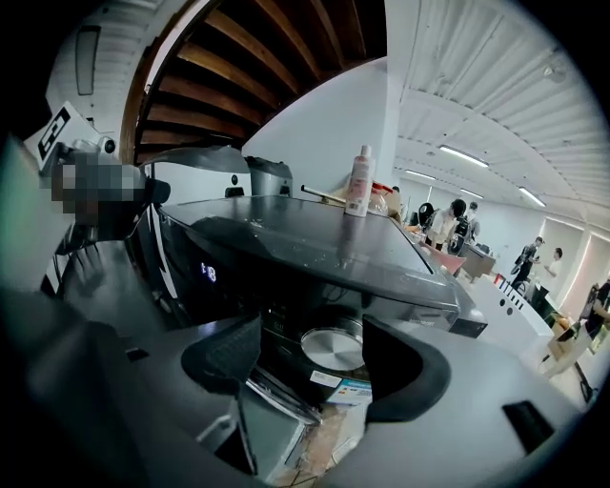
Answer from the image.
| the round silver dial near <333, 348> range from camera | 11 cm |
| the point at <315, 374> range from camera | 15 cm |
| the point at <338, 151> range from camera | 133 cm |
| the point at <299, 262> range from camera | 13 cm |
